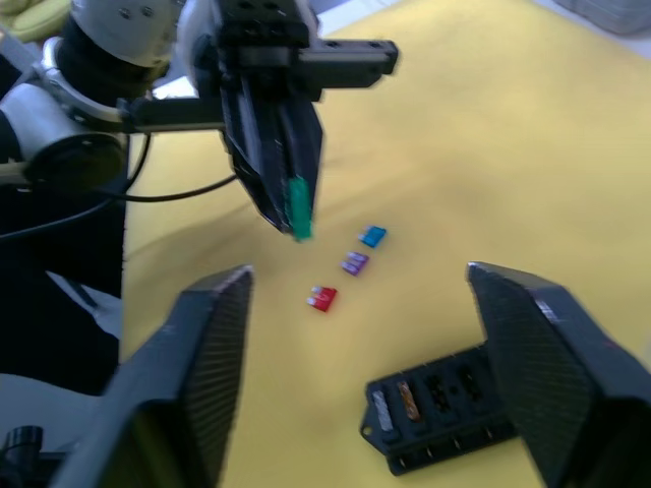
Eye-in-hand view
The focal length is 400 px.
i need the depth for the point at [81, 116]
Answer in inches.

11.0

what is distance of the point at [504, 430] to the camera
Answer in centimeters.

20.7

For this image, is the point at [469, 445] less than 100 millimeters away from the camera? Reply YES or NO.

NO

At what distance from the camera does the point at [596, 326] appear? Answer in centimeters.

6.7

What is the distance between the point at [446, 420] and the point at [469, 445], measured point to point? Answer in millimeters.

24

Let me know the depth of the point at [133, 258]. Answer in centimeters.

40.1

